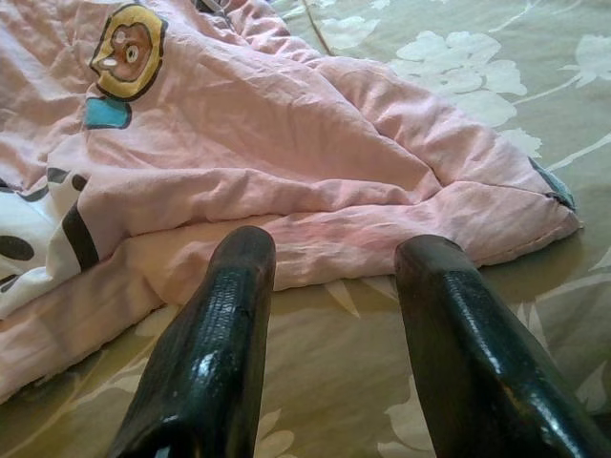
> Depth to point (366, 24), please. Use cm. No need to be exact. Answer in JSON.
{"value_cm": 33}
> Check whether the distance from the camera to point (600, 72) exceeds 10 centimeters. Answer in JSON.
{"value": true}
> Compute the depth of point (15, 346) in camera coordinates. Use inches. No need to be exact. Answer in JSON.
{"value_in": 8}
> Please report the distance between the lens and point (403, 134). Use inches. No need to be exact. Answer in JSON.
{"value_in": 9}
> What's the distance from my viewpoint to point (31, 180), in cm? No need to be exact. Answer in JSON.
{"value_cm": 27}
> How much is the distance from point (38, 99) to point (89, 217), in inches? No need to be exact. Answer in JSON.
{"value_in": 7}
